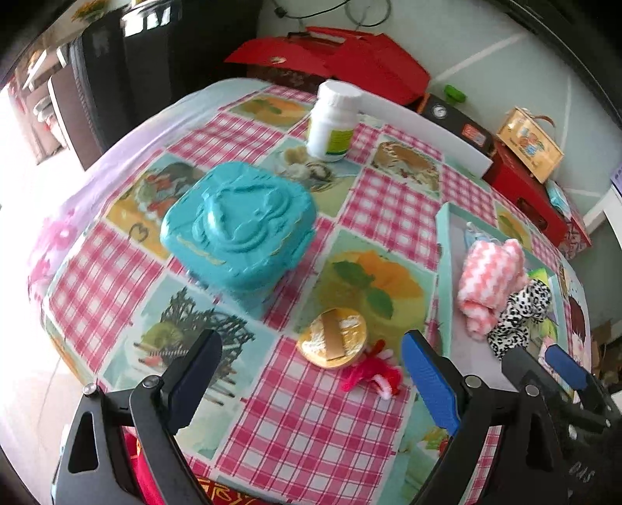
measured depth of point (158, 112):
56 centimeters
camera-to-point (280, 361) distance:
17 centimeters
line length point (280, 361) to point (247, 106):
39 centimeters
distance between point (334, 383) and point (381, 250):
14 centimeters
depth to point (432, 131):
39 centimeters
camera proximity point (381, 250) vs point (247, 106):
point (381, 250)
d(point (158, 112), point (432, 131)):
82 centimeters
